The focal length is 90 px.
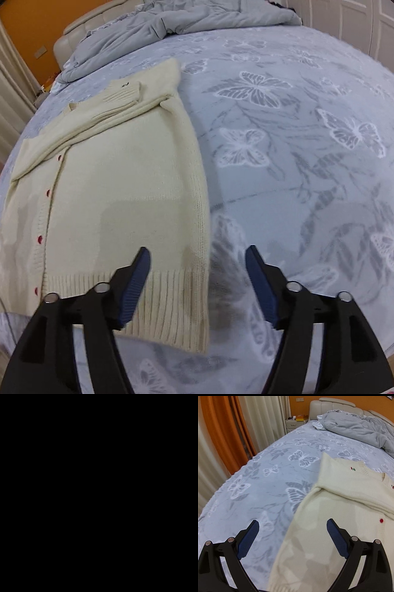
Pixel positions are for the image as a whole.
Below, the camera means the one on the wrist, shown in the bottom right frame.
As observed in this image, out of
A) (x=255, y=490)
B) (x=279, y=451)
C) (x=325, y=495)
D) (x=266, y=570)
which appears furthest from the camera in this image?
(x=279, y=451)

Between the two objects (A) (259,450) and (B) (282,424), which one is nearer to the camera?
(A) (259,450)

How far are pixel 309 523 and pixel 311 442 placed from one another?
48.5cm

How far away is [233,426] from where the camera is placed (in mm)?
612

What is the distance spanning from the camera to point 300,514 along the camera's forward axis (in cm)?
21.2

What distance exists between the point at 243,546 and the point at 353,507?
0.827 feet

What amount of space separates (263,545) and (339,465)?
0.350m

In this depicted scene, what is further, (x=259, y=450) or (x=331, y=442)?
(x=259, y=450)

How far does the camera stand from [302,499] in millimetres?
253

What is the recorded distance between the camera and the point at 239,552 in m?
0.057

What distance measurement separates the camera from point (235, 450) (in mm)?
835

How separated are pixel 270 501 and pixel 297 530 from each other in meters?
0.115

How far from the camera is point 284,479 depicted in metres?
0.305

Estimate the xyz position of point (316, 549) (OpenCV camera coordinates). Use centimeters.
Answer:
(4.3, 11.3, 16.3)

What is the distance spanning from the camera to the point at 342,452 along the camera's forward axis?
41.3 centimetres

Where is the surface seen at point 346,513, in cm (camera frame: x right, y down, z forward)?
(12.6, 4.9, 20.5)

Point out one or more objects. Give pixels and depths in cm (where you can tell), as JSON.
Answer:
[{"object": "rumpled grey duvet", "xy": [365, 427]}, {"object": "blue-grey butterfly bedspread", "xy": [262, 480], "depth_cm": 31.0}, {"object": "cream knit cardigan", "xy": [320, 536], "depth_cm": 17.9}]

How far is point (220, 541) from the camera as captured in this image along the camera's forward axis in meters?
0.177
